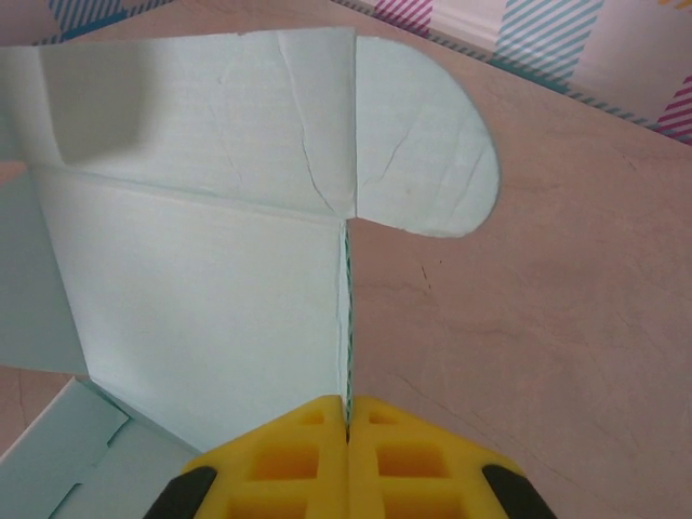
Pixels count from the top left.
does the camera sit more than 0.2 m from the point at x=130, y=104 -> No
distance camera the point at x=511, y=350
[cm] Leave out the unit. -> 24.6
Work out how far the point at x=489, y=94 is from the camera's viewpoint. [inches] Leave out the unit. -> 16.0
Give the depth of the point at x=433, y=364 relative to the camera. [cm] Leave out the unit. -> 24.3
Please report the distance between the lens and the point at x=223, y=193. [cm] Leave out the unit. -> 11.5
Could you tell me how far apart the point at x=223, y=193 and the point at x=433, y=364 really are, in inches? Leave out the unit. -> 6.8
